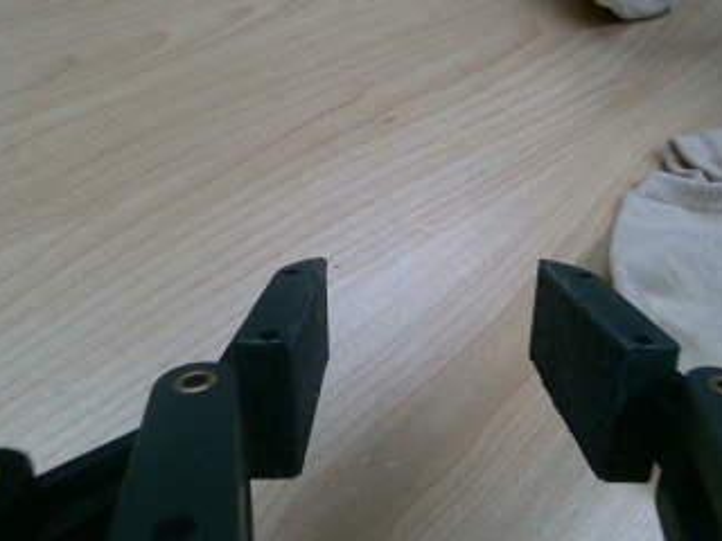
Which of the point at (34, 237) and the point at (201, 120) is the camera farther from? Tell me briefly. Looks like the point at (201, 120).
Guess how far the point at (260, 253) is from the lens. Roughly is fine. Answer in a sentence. The camera is 17 cm from the point at (260, 253).
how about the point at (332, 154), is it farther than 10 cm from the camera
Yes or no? Yes
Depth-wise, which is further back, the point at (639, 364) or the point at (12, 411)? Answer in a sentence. The point at (12, 411) is farther.
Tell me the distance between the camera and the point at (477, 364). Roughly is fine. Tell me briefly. 15 cm or so.
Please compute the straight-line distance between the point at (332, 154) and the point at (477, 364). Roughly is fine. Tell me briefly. About 10 cm, straight-line.
